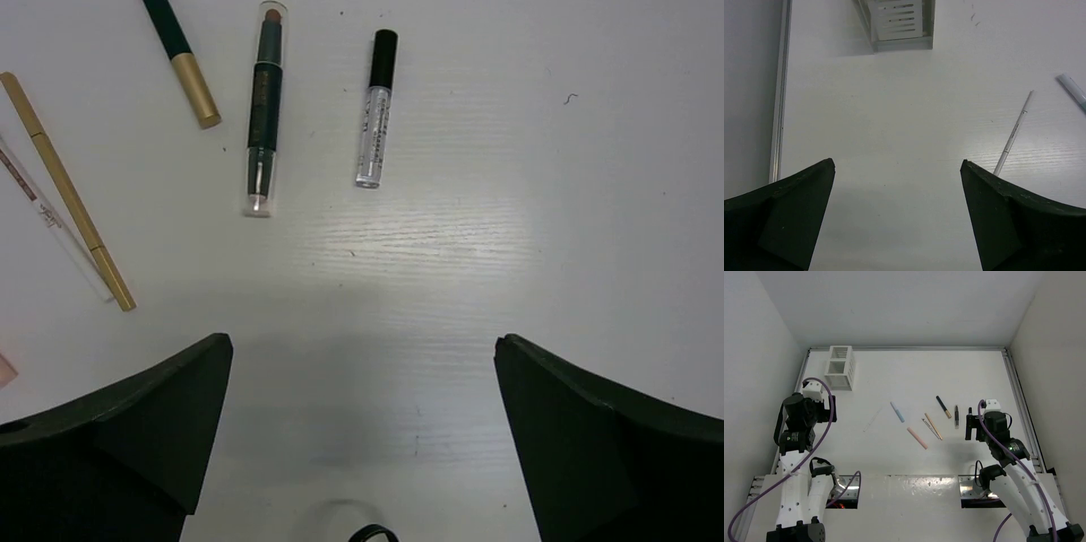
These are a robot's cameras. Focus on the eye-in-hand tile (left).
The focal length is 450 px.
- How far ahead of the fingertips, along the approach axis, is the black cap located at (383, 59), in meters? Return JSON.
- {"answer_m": 0.177}
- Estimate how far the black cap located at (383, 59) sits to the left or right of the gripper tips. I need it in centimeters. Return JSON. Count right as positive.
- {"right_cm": 1.2}
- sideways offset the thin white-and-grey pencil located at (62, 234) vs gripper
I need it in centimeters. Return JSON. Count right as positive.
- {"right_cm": -17.4}
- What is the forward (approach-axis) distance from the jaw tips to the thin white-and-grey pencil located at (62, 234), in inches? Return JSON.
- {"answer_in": 4.1}
